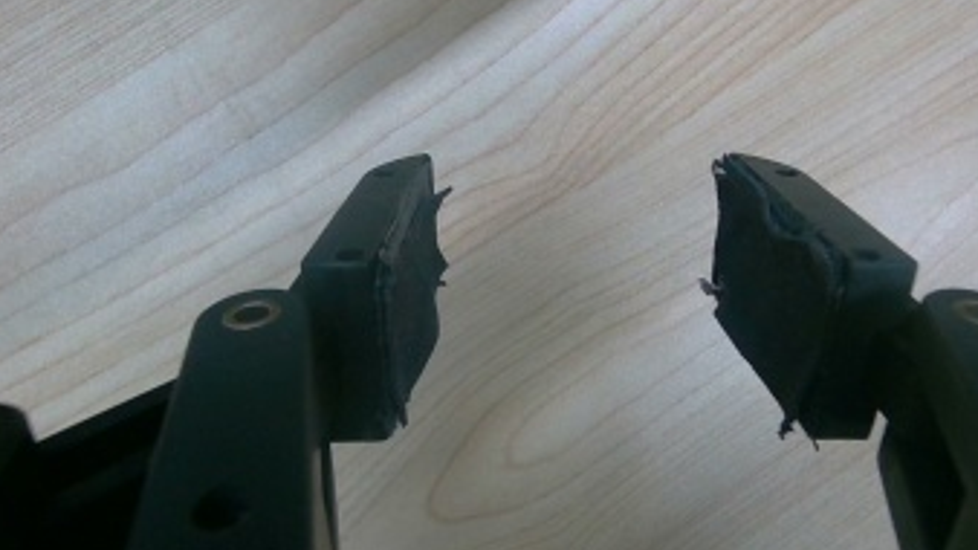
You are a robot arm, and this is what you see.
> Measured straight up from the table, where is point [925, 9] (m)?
Its height is 0.000 m.
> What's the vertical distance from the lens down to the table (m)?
The camera is at 0.153 m.
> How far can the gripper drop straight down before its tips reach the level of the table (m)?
The tips are 0.046 m up.
